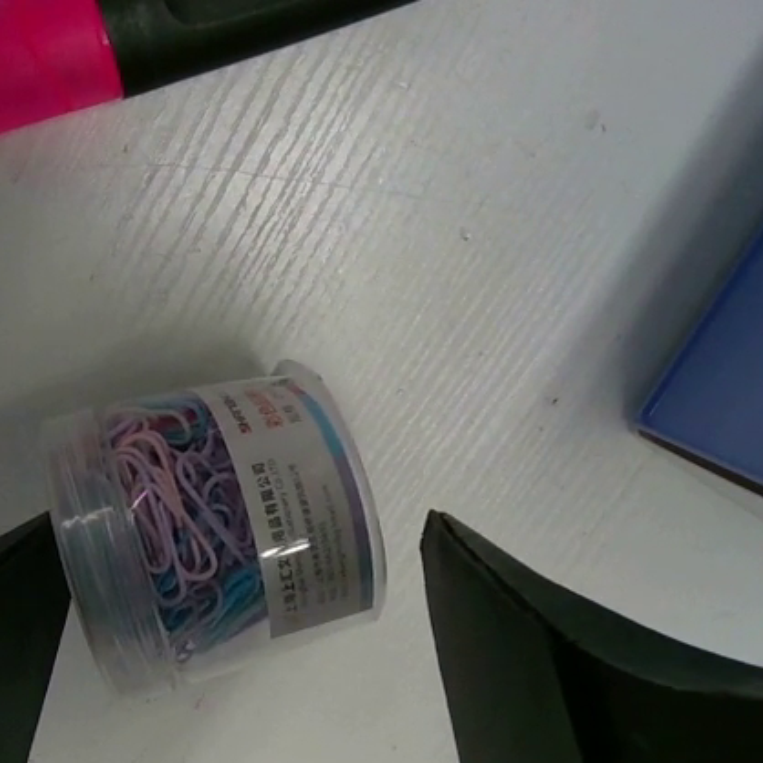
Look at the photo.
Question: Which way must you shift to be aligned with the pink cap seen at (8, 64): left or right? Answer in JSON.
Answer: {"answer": "left"}

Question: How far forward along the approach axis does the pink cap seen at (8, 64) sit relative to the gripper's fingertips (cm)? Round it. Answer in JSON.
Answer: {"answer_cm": 5}

